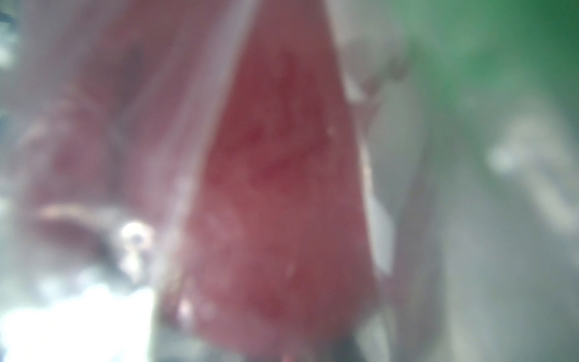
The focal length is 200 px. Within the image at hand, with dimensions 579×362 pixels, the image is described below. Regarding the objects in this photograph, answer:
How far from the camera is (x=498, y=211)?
0.572 ft

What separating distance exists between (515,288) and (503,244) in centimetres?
3.1

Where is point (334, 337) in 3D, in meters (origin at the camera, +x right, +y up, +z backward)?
(0.012, -0.047, -0.063)

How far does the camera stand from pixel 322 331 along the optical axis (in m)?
0.065

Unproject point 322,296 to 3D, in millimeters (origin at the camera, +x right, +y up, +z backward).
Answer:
(16, -70, -127)

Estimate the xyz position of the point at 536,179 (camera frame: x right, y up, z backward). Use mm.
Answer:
(187, -2, -158)

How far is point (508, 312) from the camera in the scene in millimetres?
162

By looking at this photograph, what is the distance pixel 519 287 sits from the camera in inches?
6.23

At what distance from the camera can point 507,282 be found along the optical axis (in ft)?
0.540

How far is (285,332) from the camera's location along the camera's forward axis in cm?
6.5

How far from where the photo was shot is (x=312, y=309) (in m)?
0.166

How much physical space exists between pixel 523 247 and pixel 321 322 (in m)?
0.193

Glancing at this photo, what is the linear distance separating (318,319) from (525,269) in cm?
19.2

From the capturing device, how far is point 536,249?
153 millimetres

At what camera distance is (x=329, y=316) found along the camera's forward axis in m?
0.159
